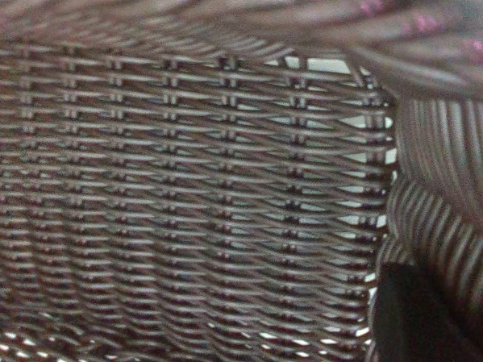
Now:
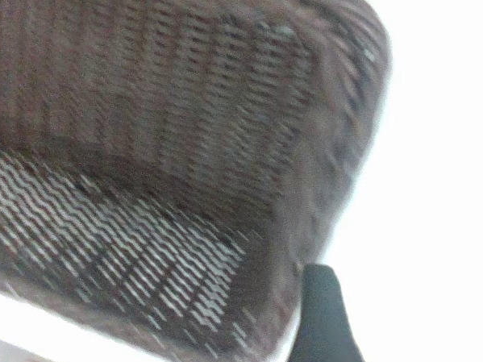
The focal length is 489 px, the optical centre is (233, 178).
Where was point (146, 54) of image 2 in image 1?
[123, 140]
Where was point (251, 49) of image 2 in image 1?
[270, 106]
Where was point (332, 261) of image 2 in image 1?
out of view
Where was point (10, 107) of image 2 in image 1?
out of view
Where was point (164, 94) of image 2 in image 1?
[158, 190]
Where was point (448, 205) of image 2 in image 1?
out of view
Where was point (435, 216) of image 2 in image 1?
out of view
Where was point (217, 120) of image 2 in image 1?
[240, 213]
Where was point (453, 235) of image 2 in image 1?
out of view
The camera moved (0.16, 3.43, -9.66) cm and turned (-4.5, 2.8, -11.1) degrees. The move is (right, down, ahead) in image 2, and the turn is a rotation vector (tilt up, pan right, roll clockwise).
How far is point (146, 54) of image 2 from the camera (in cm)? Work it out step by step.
Same point in image 1: (123, 140)
Lens distortion: small
Corrected for the turn = (123, 140) rotated by (4.5, -2.8, 11.1) degrees = (110, 77)
Shift in x = 110 - 146 = -36 px
Pixels from centre = 110 - 233 = -123 px
Depth = (focal length * move right - pixels from centre * move ahead) / shift = (489 * 0.16 - (-123) * (-9.66)) / (-36) = (78.24 - 1188.18) / (-36) = -1109.94 / (-36) = 30.8 cm
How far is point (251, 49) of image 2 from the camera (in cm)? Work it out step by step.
Same point in image 1: (270, 106)
Lens distortion: small
Corrected for the turn = (270, 106) rotated by (4.5, -2.8, 11.1) degrees = (264, 73)
Shift in y = 73 - 49 = 24 px
Pixels from centre = 73 - 178 = -105 px
Depth = (focal length * move down - pixels from centre * move ahead) / shift = (489 * 3.43 - (-105) * (-9.66)) / 24 = (1677.27 - 1014.3) / 24 = 662.97 / 24 = 27.6 cm
